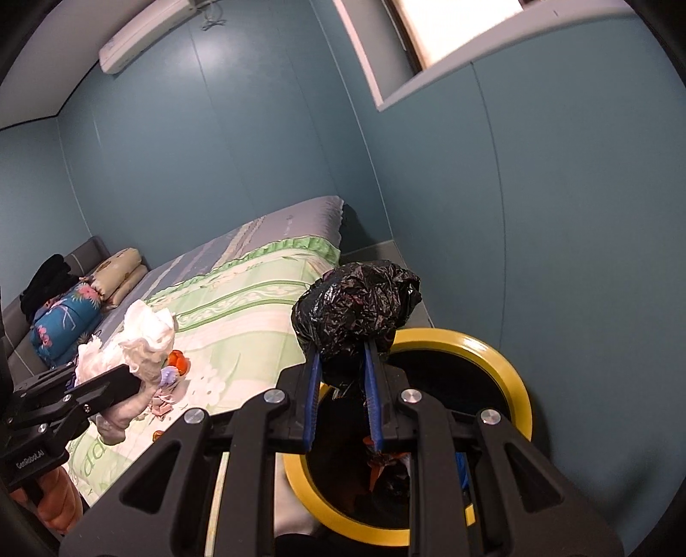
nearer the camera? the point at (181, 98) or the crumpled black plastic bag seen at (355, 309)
The crumpled black plastic bag seen at (355, 309).

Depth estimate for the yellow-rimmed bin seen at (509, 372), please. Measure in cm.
Approx. 23.4 cm.

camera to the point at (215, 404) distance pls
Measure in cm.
Approx. 35.9 cm.

